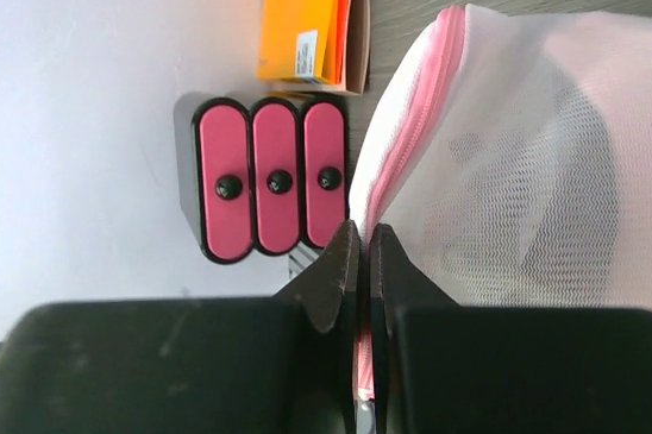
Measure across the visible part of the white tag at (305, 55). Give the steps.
True size ≈ 5.4 cm
Opposite edges: (304, 77), (307, 31)
Size in pixels = √((307 − 304)² + (77 − 31)²) = 46 px
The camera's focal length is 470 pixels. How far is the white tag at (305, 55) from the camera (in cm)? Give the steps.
Distance = focal length × true size / size in pixels = 470 × 5.4 / 46 = 55.2 cm
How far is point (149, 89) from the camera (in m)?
0.703
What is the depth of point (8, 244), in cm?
64.0
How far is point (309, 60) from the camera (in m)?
0.539
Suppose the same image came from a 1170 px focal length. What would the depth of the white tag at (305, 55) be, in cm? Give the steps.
Distance = focal length × true size / size in pixels = 1170 × 5.4 / 46 = 137.3 cm
